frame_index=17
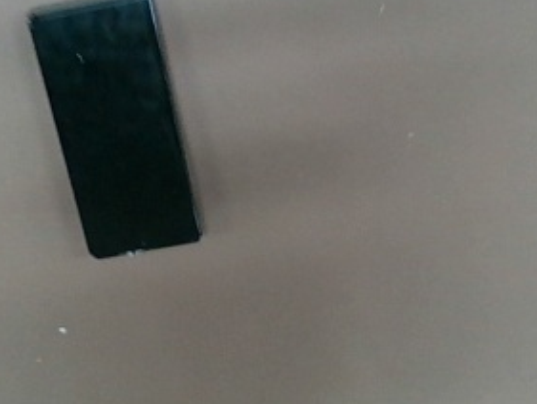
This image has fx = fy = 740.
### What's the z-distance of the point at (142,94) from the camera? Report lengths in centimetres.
42.2 centimetres

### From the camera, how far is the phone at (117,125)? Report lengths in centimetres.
42.8 centimetres

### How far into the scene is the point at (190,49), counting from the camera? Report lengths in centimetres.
42.2 centimetres

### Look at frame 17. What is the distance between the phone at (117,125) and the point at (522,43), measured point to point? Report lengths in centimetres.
24.3 centimetres

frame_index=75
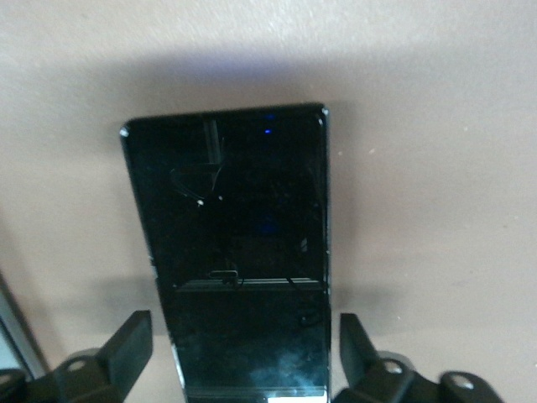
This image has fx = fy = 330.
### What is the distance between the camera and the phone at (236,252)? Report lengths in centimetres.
12.4 centimetres

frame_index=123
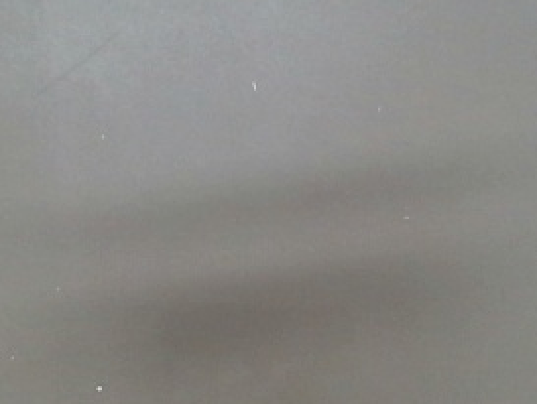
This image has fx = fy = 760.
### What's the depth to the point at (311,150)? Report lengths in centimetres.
54.6 centimetres

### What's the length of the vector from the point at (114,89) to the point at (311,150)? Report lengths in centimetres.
14.6 centimetres

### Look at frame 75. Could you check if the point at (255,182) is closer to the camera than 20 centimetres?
yes

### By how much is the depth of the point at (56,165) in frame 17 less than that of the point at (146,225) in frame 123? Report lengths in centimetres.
10.6 centimetres

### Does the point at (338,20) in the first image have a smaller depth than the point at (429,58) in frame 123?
yes

